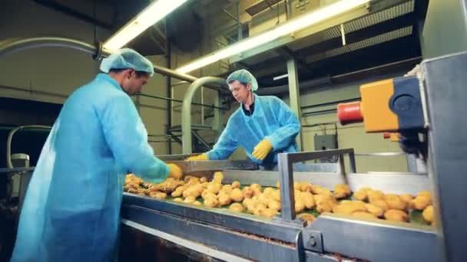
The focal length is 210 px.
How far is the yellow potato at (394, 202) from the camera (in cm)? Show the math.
Edge pixels: (384, 200), (406, 203)
True span ≈ 8.0 cm
Apparent span = √((406 - 384)² + (203 - 200)²) = 22 px
Distance from the camera = focal length × true span / apparent span = 210 × 8.0 / 22 = 76.4 cm
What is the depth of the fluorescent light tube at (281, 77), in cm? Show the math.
Edge pixels: (272, 79), (288, 75)
True span ≈ 34.0 cm
Apparent span = √((288 - 272)² + (79 - 75)²) = 16 px
Distance from the camera = focal length × true span / apparent span = 210 × 34.0 / 16 = 446.2 cm
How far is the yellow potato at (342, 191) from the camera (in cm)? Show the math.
Edge pixels: (333, 192), (351, 192)
True span ≈ 8.6 cm
Apparent span = 351 - 333 = 18 px
Distance from the camera = focal length × true span / apparent span = 210 × 8.6 / 18 = 100.3 cm
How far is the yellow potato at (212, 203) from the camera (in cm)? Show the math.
Edge pixels: (203, 202), (218, 202)
True span ≈ 7.3 cm
Apparent span = 218 - 203 = 15 px
Distance from the camera = focal length × true span / apparent span = 210 × 7.3 / 15 = 102.2 cm
